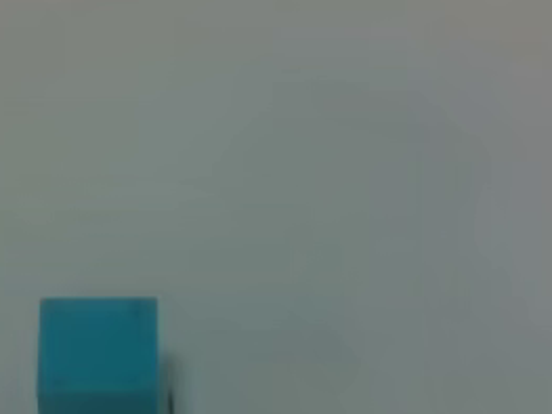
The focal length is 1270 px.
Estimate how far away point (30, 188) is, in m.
0.53
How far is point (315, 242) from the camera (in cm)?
51.1
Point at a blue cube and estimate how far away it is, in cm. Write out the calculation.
Location: (99, 377)
Opposite edges: (38, 379), (158, 379)
Apparent size = 158 - 38 = 120 px
Physical size ≈ 3.9 cm
Depth = focal length * physical size / apparent size = 1270 * 3.9 / 120 = 41.3 cm
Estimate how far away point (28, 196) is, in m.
0.53
